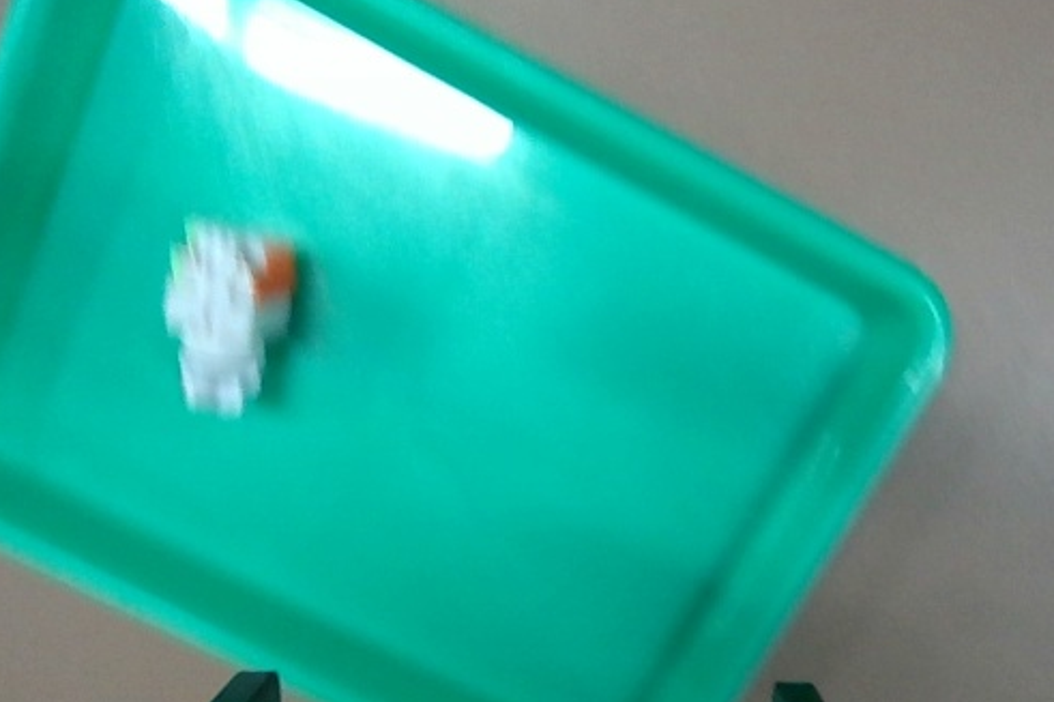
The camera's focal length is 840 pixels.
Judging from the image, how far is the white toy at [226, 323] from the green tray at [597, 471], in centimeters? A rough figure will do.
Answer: 15 centimeters.
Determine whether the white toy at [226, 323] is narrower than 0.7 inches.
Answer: No.
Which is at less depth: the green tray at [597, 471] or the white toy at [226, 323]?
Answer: The white toy.
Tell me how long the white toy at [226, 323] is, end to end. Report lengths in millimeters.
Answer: 68 millimeters.
